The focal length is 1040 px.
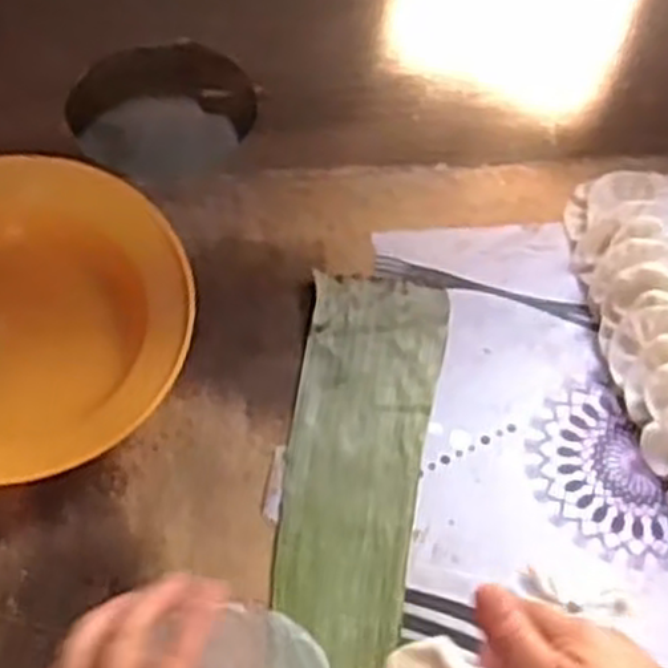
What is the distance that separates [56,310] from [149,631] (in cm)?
25.1

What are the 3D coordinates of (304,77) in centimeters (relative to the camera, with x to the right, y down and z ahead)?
(-1.8, -15.5, 65.4)

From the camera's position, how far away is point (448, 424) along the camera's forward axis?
637 millimetres

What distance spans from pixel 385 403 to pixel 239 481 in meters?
0.102

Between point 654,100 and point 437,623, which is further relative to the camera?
point 654,100

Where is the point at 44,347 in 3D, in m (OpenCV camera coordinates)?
(-0.176, 0.008, 0.631)

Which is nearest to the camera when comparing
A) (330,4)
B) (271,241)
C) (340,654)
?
(340,654)

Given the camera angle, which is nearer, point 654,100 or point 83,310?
point 83,310

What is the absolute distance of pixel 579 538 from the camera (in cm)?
60.3

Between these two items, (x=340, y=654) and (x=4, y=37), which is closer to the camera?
(x=340, y=654)

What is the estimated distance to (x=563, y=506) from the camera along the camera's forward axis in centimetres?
61.2

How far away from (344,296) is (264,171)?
11.8cm

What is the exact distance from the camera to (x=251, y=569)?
1.914 feet

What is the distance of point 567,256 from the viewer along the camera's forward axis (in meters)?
0.698

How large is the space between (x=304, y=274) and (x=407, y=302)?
2.70 inches

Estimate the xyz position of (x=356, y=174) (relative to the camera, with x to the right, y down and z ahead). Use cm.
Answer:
(1.5, -10.9, 73.2)

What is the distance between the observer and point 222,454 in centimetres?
61.9

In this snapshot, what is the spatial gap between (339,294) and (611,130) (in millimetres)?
222

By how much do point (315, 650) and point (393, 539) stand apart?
0.082 metres

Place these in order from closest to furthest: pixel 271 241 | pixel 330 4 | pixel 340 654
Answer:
pixel 340 654 < pixel 330 4 < pixel 271 241

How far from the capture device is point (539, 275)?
27.18 inches

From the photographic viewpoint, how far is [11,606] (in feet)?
1.855

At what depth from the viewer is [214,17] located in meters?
0.618
